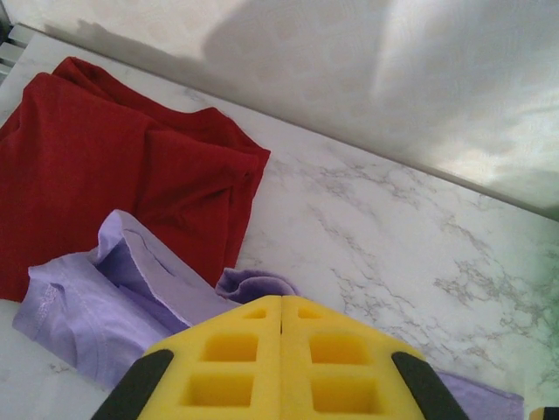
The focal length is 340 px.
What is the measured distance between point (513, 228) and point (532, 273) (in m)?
0.073

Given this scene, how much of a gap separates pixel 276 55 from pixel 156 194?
0.201 m

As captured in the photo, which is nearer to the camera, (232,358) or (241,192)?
(232,358)

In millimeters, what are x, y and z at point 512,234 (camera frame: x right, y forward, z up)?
(374, 541, -41)

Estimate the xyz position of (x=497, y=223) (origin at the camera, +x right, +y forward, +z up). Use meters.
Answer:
(0.348, 0.538, -0.024)

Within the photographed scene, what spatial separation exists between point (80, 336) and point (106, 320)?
2.9 cm

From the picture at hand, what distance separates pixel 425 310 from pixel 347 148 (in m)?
0.238

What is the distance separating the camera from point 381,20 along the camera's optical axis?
32.3cm

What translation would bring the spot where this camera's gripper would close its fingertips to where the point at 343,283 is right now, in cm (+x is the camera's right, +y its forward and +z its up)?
(7.7, 31.2, -5.9)

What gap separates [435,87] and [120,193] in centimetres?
35.5

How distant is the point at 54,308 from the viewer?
26.3cm

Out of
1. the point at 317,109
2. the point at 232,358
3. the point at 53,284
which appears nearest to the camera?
the point at 232,358

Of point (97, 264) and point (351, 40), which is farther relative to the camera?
point (351, 40)

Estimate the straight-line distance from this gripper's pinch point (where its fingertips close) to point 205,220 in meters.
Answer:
0.255

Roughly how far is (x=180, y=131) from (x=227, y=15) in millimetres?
133

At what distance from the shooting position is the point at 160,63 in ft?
1.378

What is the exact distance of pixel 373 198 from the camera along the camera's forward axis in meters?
0.468

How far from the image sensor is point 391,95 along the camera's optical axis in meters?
0.408

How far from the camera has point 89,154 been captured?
1.028ft

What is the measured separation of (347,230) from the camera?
17.12 inches

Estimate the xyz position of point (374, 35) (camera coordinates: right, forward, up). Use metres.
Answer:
(0.096, 0.338, 0.172)

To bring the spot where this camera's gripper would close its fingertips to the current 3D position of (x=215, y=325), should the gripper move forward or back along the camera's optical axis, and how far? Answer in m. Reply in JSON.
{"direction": "back", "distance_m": 0.020}

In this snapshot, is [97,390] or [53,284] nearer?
[53,284]

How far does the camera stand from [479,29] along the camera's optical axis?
12.37 inches

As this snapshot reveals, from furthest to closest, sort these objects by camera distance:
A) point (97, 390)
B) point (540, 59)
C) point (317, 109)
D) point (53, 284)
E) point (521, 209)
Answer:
point (521, 209), point (317, 109), point (540, 59), point (97, 390), point (53, 284)

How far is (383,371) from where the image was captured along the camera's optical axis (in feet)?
0.194

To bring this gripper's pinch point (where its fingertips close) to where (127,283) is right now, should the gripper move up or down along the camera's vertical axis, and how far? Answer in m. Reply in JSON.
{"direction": "down", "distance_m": 0.029}
